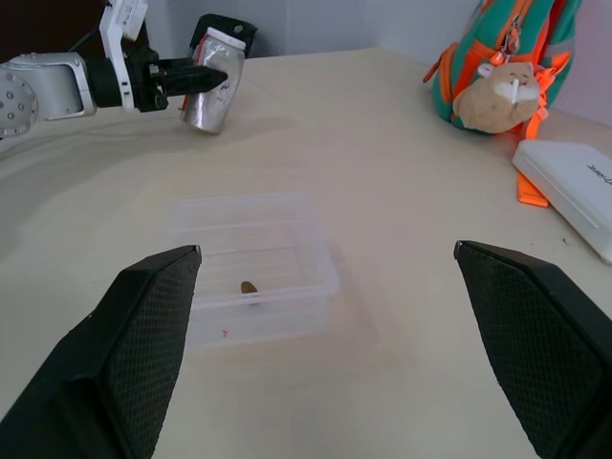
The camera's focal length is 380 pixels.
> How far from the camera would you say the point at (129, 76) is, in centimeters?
It's roughly 36.1 cm from the lens.
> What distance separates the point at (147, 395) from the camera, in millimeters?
Estimated at 67 mm.
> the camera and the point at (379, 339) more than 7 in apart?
yes
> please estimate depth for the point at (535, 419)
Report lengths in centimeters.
It's roughly 6.9 cm from the lens.
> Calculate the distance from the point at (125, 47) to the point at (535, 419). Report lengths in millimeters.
Roughly 413 mm.
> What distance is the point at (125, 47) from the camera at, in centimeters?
It's 35.9 cm away.
